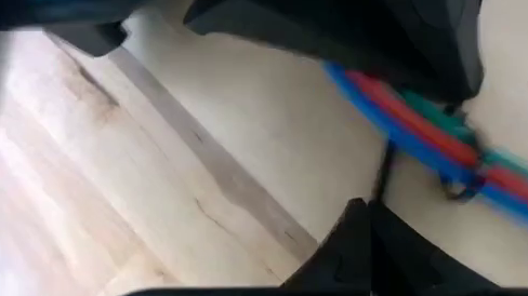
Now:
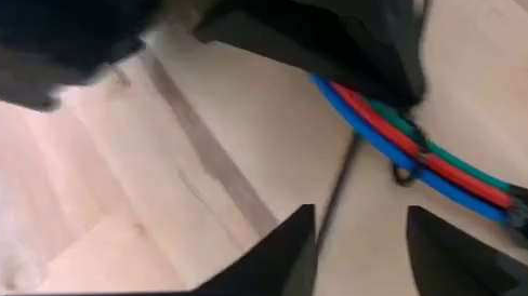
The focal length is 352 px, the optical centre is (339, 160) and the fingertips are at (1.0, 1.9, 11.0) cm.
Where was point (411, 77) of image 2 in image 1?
[467, 64]
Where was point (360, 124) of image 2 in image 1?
[396, 129]
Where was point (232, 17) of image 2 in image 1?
[230, 4]
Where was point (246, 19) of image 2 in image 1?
[250, 6]
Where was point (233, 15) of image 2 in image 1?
[231, 2]
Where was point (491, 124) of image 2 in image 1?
out of view
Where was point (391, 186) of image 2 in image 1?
[440, 203]
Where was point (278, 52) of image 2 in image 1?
[292, 41]
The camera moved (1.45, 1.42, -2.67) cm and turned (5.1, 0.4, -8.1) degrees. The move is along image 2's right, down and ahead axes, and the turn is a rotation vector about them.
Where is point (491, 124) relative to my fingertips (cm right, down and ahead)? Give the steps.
Same point in image 1: out of view, so can't triangulate
Depth by eye: about 14.1 cm
Right of the camera = (x - centre x) * depth / focal length = (491 - 339) * 14.1 / 352 = 6.1 cm
Down from the camera = (y - centre y) * depth / focal length = (124 - 160) * 14.1 / 352 = -1.4 cm
Offset = (right, down, depth) - fingertips = (6.1, -1.4, 14.1) - (1.0, 1.9, 11.0) = (5.1, -3.3, 3.1) cm
Is that point where the fingertips would close? no
